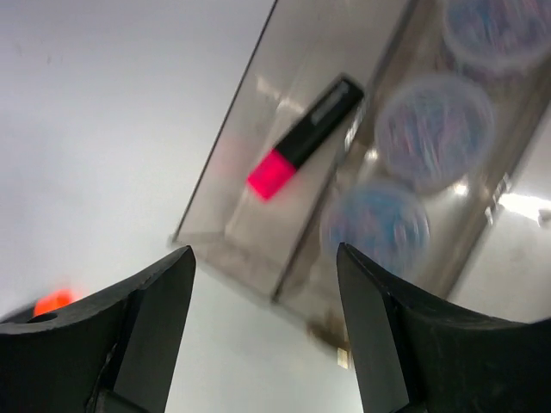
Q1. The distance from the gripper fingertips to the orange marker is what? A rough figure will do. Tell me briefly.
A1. About 284 mm from the orange marker.

